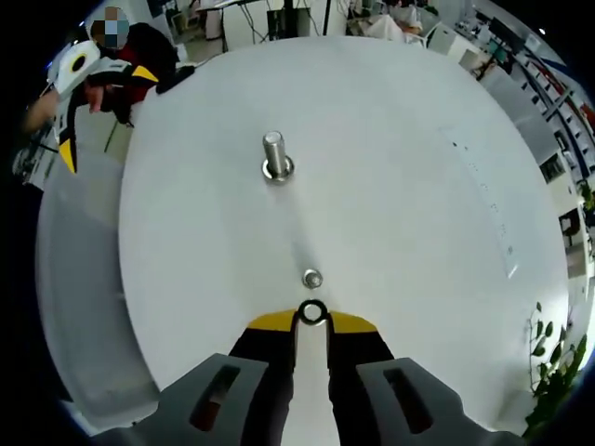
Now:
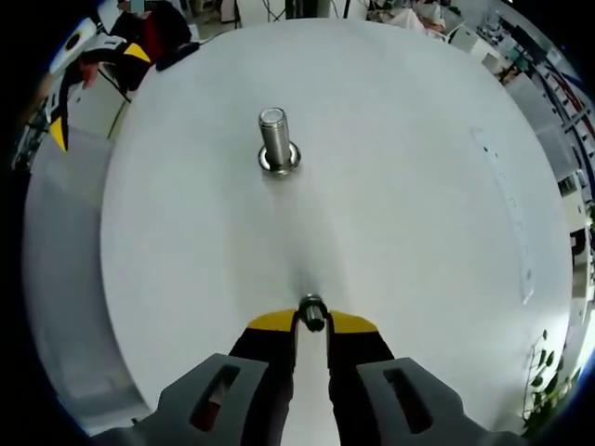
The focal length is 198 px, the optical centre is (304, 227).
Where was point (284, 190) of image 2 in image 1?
[282, 197]
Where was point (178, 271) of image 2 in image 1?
[196, 266]
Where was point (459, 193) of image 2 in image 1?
[431, 186]
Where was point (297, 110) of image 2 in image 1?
[288, 127]
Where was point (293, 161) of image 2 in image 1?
[288, 170]
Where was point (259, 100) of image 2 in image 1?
[254, 116]
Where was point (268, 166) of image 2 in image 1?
[269, 175]
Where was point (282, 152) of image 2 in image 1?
[280, 164]
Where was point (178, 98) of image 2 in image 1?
[181, 118]
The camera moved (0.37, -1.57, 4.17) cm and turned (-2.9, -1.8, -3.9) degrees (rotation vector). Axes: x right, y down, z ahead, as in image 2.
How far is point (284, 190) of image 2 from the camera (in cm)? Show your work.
In image 1: (282, 197)
Lens distortion: small
Corrected for the turn = (282, 197) rotated by (2.9, 1.8, 3.9) degrees = (291, 186)
Parallax in x = 291 - 284 = 7 px, too small to triangulate
Depth by eye ~ 17.1 cm
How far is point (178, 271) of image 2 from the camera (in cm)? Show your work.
In image 1: (196, 266)
Lens distortion: too large to triangulate
Depth by eye ~ 15.3 cm
